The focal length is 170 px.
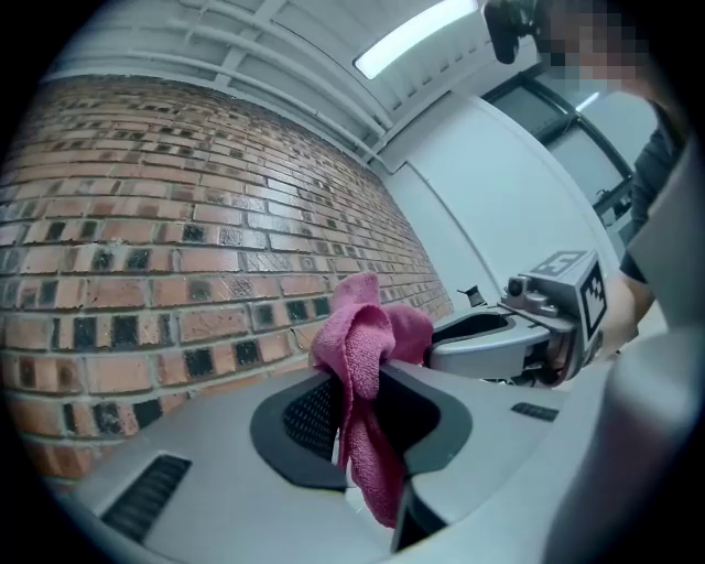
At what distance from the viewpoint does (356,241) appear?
0.667 m

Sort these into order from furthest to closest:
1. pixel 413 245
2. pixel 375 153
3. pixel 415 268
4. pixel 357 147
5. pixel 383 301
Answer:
pixel 357 147, pixel 375 153, pixel 413 245, pixel 415 268, pixel 383 301

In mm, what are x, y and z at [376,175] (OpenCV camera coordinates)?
(252, -1230, 1767)

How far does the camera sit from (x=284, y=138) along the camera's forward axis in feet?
2.268

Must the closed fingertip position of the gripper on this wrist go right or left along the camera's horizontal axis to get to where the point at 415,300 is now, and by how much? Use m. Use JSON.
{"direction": "right", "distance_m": 0.301}

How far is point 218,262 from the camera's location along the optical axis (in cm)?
26.7

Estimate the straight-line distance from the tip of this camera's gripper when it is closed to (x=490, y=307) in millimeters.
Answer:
154

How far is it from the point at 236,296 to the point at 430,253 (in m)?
1.559

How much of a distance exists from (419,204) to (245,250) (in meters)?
1.672

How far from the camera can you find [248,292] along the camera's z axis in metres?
0.288

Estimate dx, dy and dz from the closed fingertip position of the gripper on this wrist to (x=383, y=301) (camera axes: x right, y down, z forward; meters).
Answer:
(0.098, 0.026, 0.489)

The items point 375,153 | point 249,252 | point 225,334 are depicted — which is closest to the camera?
point 225,334

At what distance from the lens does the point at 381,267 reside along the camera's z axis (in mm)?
717

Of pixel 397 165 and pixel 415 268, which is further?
pixel 397 165

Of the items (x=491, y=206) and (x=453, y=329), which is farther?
(x=491, y=206)

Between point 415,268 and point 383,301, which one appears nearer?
point 383,301

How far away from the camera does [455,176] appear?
1290 mm

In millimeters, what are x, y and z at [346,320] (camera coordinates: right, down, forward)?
(-5, 22, 90)

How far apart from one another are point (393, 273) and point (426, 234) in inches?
38.79

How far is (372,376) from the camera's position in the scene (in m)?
0.079

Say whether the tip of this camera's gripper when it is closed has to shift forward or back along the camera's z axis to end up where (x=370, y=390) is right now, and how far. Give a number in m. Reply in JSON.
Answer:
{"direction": "back", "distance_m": 0.030}

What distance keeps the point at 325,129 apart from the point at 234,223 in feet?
5.752

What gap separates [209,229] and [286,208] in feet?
0.802

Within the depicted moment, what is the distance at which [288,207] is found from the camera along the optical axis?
47.4cm

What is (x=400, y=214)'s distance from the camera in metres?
1.552

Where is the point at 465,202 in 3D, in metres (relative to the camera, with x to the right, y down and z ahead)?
(0.990, -0.697, 1.252)

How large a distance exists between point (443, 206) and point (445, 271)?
0.616 meters
